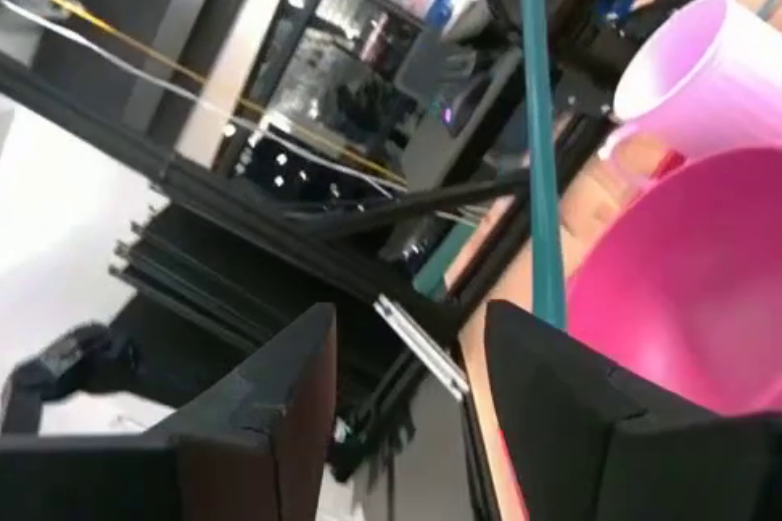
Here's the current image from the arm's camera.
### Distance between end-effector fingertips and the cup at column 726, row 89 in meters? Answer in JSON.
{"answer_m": 0.286}

